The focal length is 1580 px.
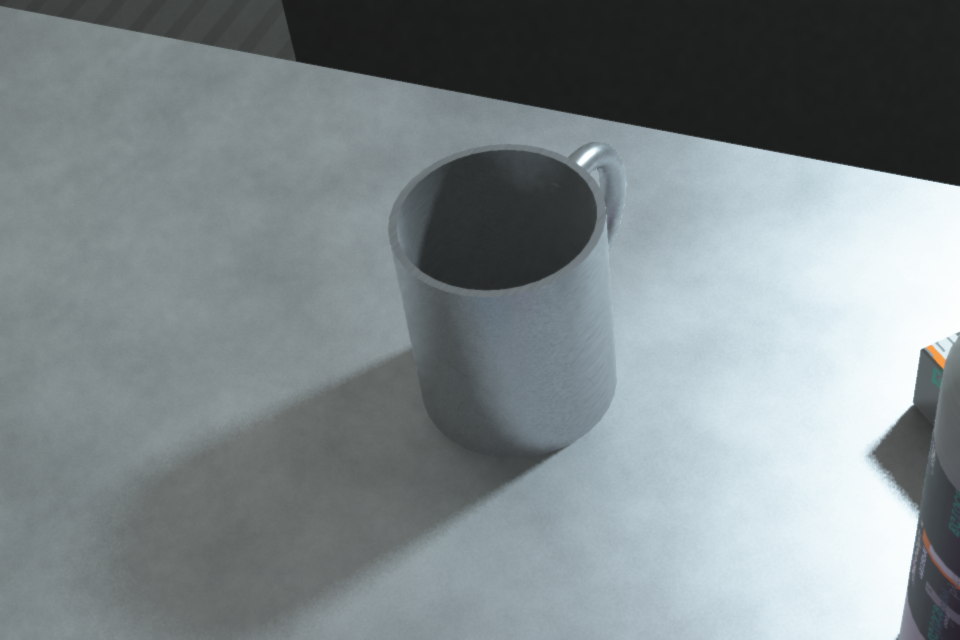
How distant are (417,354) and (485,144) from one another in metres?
0.158

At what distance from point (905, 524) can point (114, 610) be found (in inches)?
10.77

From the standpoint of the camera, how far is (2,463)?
1.964ft

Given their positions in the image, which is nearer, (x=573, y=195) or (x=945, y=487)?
(x=945, y=487)

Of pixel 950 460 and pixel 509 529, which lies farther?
pixel 509 529

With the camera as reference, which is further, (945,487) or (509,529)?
(509,529)

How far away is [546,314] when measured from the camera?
522 millimetres

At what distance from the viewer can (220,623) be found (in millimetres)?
540

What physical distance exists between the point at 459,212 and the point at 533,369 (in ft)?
0.236

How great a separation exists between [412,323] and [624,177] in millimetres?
105

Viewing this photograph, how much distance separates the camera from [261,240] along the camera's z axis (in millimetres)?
666

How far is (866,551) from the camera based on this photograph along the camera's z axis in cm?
53.2

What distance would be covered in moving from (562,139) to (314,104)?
0.119 metres

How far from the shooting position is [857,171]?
0.656 metres

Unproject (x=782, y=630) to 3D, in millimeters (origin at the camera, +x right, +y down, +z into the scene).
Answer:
(99, 101, 515)

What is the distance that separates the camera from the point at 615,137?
68.6 cm

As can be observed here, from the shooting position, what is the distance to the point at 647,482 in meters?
0.561

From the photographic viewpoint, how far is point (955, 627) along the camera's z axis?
0.444 meters

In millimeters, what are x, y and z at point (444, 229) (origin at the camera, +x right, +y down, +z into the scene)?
(-13, -33, 577)

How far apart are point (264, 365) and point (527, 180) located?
132 mm

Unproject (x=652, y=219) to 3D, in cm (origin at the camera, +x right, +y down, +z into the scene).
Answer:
(7.1, -4.1, 65.0)
